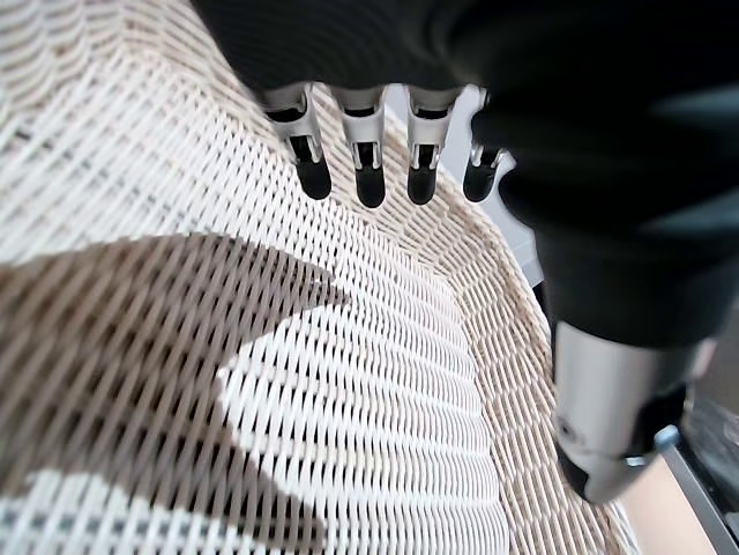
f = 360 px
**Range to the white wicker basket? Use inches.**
4.9

